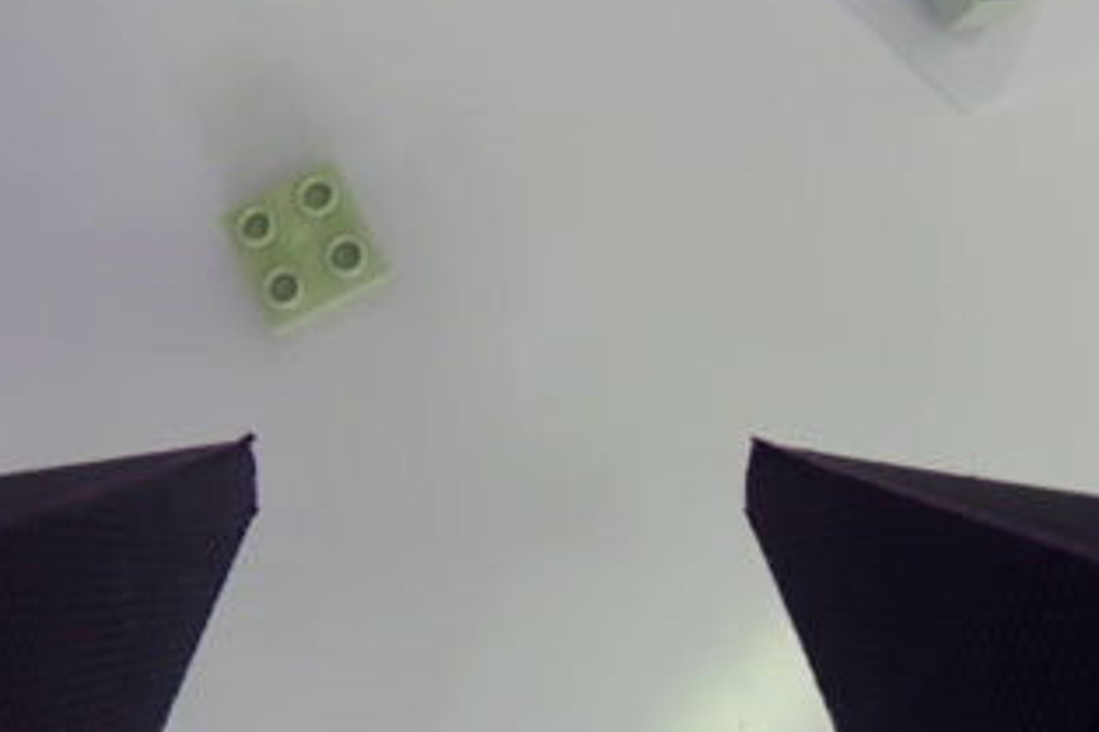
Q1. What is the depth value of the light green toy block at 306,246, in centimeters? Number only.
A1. 18.4

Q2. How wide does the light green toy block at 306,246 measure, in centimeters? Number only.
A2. 3.1

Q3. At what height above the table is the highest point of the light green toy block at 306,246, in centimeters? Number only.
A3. 2.0

